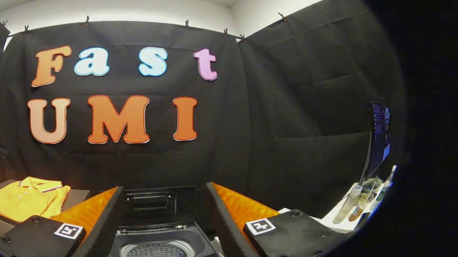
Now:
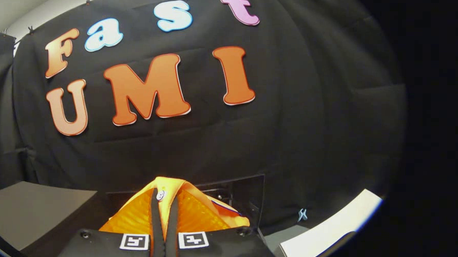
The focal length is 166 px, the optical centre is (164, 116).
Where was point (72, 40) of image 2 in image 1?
[64, 57]
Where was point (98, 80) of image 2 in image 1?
[81, 103]
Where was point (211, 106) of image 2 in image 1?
[164, 140]
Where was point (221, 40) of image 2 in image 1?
[183, 90]
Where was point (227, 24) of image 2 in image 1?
[191, 77]
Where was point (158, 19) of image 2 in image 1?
[141, 63]
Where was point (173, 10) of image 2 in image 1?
[154, 57]
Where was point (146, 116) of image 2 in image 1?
[115, 140]
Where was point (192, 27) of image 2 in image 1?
[164, 76]
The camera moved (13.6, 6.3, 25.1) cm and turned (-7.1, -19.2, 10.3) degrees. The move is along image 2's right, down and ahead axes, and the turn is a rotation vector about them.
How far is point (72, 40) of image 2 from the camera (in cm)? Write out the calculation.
Same point in image 1: (64, 57)
Lens distortion: too large to triangulate
Estimated depth ≈ 82.5 cm
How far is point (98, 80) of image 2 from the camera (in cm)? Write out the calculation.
Same point in image 1: (81, 103)
Lens distortion: too large to triangulate
Estimated depth ≈ 79.4 cm
